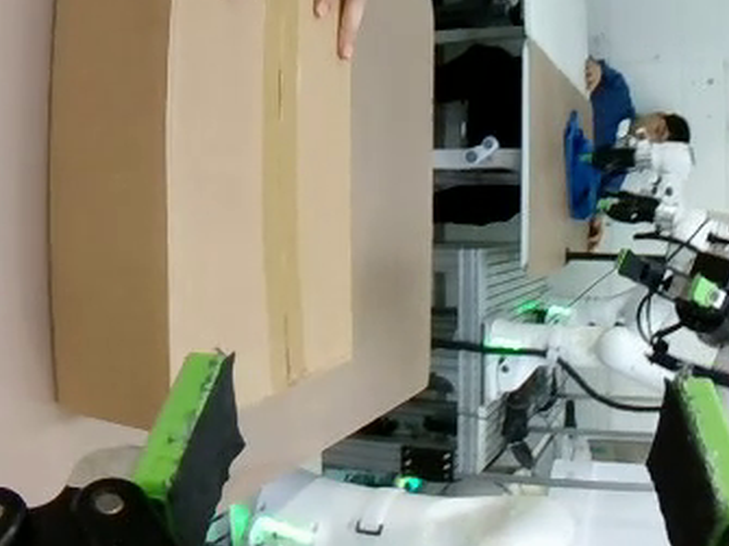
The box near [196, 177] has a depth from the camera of 18.6 inches.
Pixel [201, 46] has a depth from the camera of 18.4 inches.
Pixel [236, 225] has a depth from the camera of 20.2 inches.
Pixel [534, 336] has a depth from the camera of 83.9 inches.
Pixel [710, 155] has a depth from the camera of 127.7 inches.
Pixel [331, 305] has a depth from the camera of 25.3 inches.
